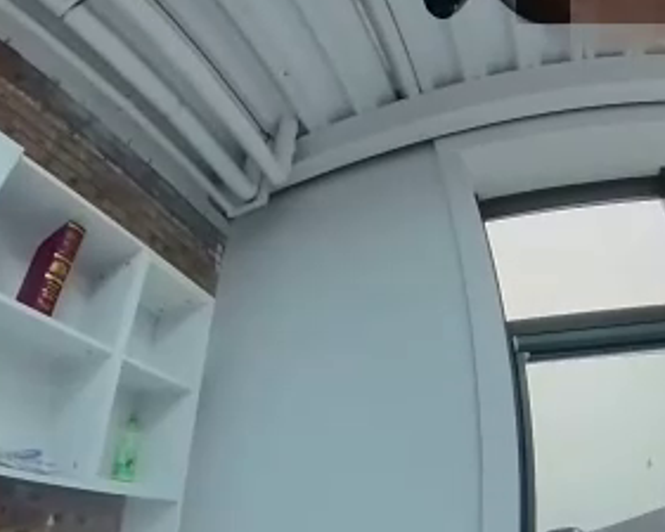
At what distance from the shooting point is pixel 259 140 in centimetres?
138.7

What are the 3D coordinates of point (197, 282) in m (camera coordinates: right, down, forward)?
(-0.585, 0.053, 1.522)

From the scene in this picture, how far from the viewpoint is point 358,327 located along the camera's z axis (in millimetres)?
1237

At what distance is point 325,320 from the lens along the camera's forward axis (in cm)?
130.8

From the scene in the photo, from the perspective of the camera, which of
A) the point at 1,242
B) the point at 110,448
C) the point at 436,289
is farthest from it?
the point at 436,289

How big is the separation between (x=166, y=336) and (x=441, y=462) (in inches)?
37.07

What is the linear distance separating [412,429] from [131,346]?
0.924 metres

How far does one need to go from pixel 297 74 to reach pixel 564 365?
1549 millimetres

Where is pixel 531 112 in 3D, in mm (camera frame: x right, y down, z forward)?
(804, -655, 1469)

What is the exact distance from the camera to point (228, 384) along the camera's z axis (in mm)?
1303

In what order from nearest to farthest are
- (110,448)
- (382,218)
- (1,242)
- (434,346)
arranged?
(1,242)
(110,448)
(434,346)
(382,218)

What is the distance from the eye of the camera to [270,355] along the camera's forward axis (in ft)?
4.282

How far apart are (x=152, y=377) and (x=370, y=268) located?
0.861 m

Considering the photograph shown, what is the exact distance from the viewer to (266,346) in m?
1.340

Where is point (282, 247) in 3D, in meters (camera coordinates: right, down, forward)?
(-0.217, -0.088, 1.632)

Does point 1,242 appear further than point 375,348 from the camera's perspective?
No

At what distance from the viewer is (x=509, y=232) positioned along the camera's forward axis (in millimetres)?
1632

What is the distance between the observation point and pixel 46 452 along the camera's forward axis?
0.621 metres

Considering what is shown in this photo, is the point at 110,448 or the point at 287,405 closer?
the point at 110,448

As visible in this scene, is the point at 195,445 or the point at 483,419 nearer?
the point at 483,419

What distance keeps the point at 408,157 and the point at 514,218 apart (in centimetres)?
54.3

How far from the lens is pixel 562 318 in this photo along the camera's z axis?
4.147 feet

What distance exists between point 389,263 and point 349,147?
596 mm
